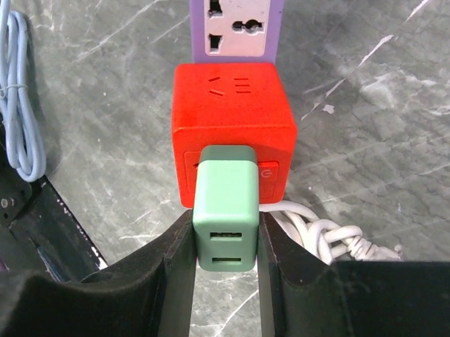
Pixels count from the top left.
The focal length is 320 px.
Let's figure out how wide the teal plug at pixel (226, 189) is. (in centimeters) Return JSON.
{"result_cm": 2.5}
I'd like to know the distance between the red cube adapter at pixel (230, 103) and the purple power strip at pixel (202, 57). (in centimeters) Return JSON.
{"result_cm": 4.4}
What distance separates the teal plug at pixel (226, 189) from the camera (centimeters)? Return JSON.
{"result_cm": 12.9}
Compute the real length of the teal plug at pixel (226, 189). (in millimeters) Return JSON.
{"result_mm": 55}
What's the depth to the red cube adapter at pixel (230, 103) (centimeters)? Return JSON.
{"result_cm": 15.6}
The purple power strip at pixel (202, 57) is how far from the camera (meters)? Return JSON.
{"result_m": 0.181}
